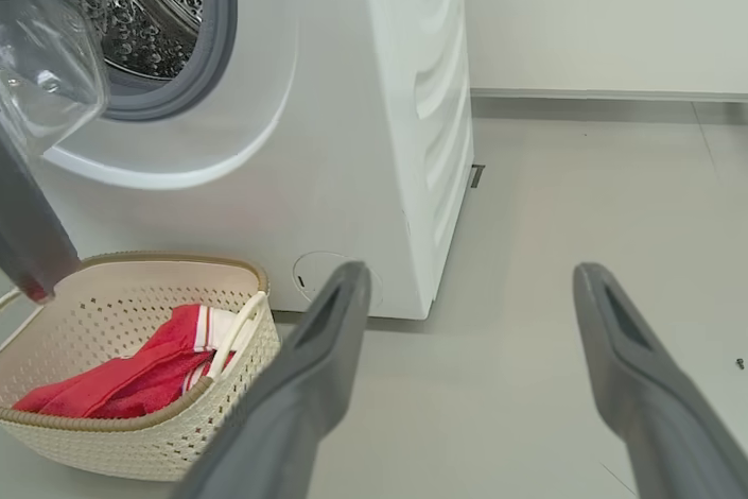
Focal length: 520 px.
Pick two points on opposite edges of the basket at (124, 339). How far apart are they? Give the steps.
True span ≈ 24.2 cm
Opposite edges: (56, 460), (173, 254)
Apparent span = √((173 − 56)² + (460 − 254)²) = 237 px
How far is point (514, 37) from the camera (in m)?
0.99
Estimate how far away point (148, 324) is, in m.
0.66
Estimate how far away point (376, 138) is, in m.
0.50
